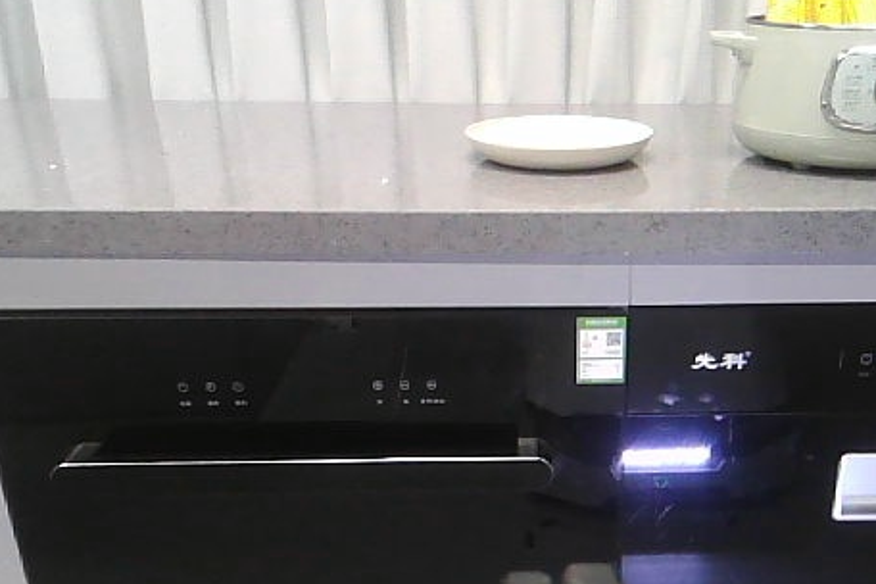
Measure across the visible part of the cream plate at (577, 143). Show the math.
Real size ≈ 17.1 cm
Edges: (473, 143), (646, 143)
Apparent size = 646 − 473 = 173 px
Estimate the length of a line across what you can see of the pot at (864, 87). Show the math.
Real size ≈ 12.3 cm
Edges: (864, 168), (865, 26)
Apparent size = √((865 − 864)² + (168 − 26)²) = 142 px
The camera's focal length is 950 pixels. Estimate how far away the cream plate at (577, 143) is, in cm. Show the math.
Distance = focal length × real size / apparent size = 950 × 17.1 / 173 = 93.9 cm
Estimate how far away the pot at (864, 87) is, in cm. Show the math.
Distance = focal length × real size / apparent size = 950 × 12.3 / 142 = 82.3 cm
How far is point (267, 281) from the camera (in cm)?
82.2
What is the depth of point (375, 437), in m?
0.891
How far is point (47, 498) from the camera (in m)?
0.895
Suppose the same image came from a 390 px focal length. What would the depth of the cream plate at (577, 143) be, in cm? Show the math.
Distance = focal length × real size / apparent size = 390 × 17.1 / 173 = 38.5 cm
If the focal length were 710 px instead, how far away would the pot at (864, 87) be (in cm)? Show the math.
Distance = focal length × real size / apparent size = 710 × 12.3 / 142 = 61.5 cm
